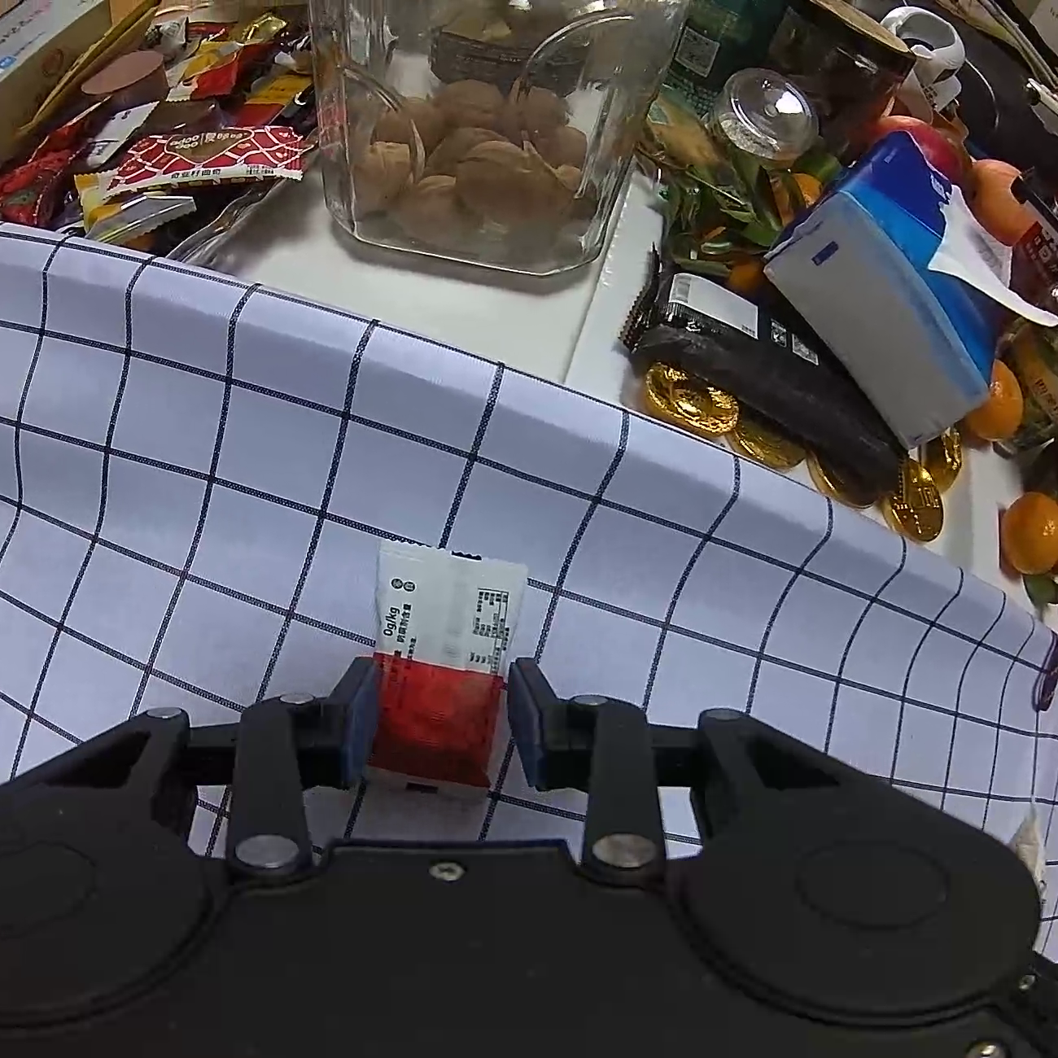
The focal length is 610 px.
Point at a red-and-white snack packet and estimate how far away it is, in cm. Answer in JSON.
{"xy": [451, 609], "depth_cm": 18.6}
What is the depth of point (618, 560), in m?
0.19
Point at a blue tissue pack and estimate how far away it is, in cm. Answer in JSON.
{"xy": [884, 301], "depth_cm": 17.0}
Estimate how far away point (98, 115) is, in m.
0.22
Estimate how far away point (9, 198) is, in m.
0.19
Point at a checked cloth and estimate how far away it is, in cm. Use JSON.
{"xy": [119, 488], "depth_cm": 19.1}
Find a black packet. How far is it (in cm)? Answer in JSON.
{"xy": [752, 360], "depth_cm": 20.3}
